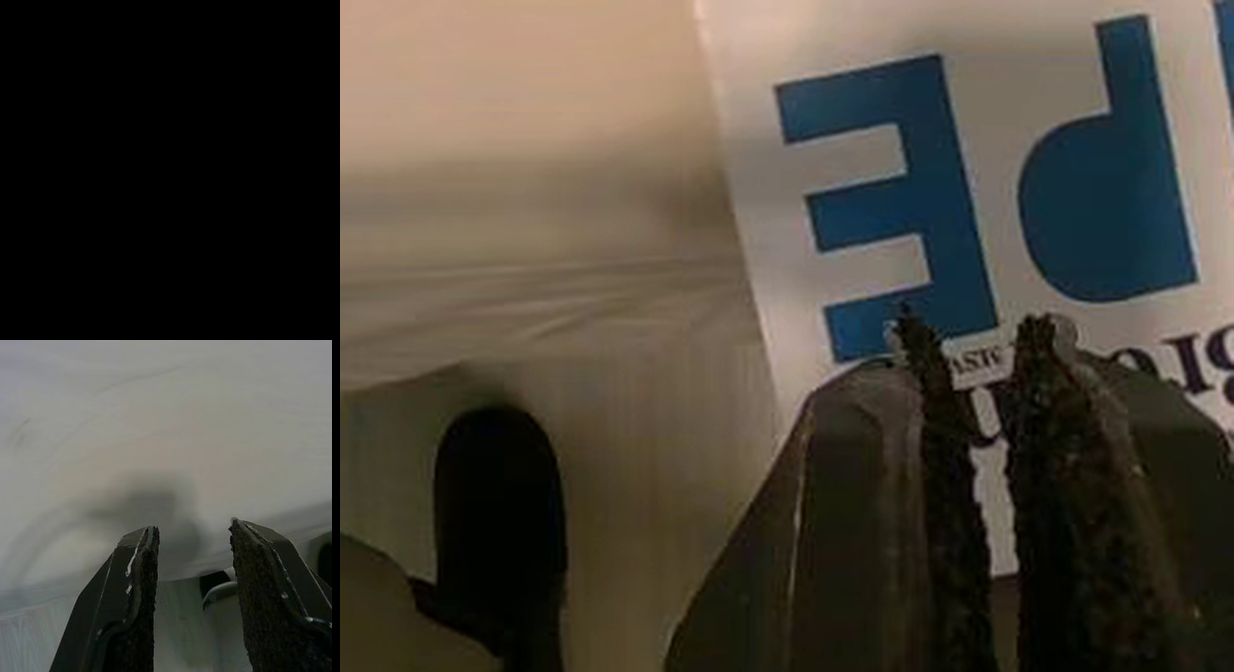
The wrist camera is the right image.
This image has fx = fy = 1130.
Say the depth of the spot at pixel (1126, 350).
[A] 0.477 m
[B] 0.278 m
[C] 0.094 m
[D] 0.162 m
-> D
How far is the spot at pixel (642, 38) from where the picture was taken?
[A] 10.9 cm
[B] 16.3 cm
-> B
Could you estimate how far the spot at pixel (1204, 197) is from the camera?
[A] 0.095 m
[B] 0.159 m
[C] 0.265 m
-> B
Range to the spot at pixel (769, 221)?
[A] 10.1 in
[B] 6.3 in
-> B
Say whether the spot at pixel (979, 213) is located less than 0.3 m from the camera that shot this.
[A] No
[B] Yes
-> B
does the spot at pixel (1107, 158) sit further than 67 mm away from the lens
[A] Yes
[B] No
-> A
